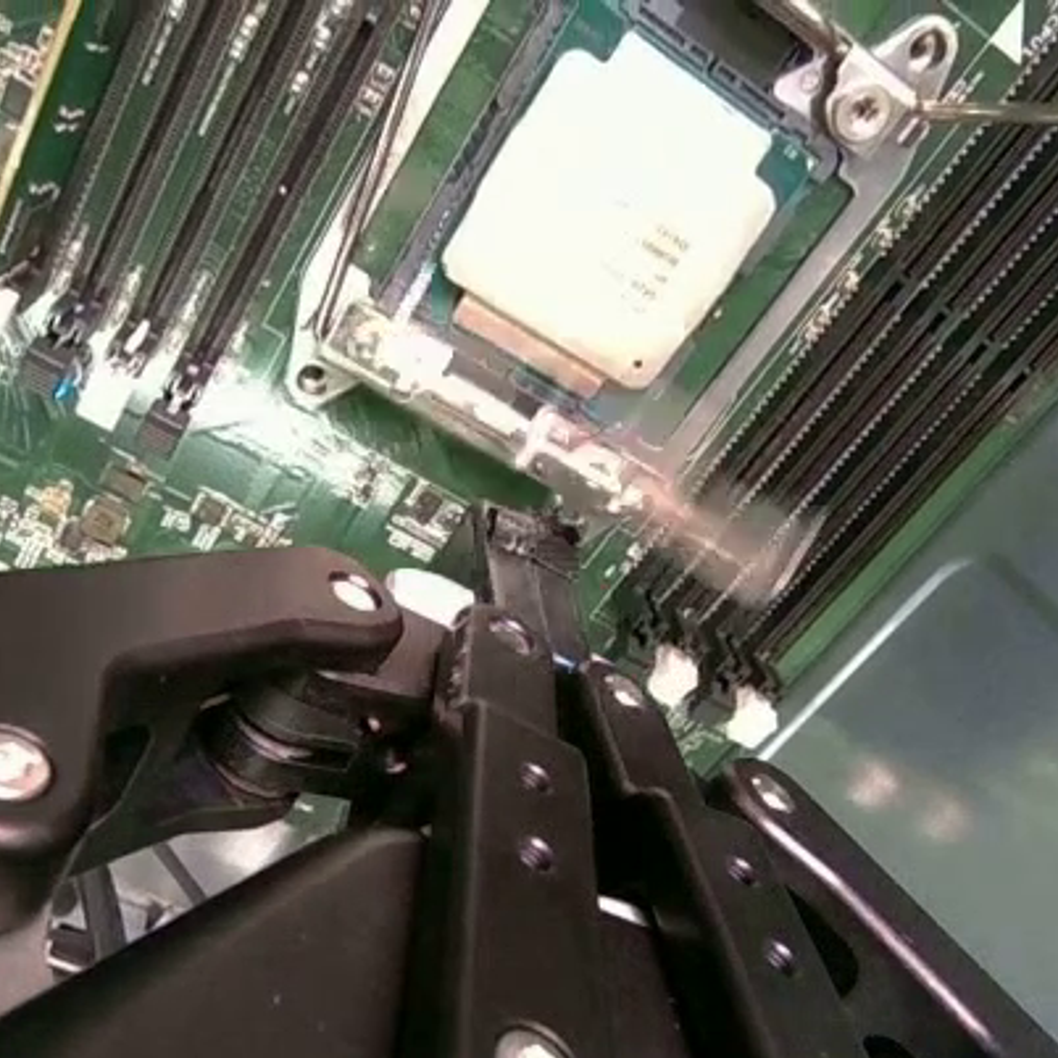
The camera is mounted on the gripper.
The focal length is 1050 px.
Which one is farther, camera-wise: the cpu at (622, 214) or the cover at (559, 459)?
cover

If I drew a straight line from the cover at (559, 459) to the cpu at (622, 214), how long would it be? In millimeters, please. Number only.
43

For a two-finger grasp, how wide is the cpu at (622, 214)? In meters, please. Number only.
0.042

